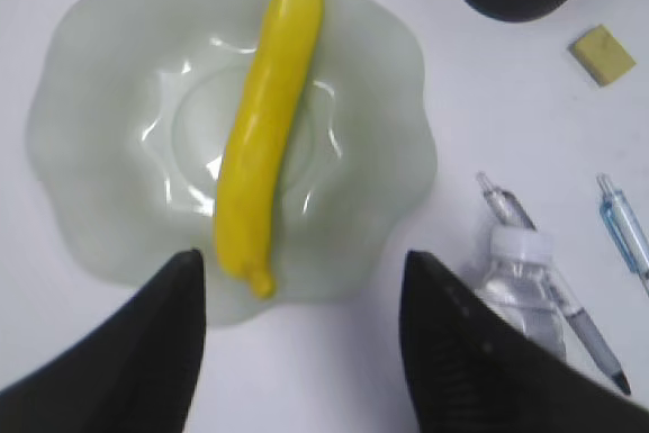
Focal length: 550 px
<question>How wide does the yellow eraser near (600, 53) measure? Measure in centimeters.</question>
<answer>Best guess: 3.2 centimeters.</answer>
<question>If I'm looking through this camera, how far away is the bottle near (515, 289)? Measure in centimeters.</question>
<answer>30.0 centimeters.</answer>
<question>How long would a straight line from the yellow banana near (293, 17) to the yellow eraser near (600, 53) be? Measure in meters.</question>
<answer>They're about 0.191 meters apart.</answer>
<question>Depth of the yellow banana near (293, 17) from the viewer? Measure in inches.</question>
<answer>It's about 12.0 inches away.</answer>
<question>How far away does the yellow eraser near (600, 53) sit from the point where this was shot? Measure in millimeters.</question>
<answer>The yellow eraser near (600, 53) sits about 339 millimeters away.</answer>
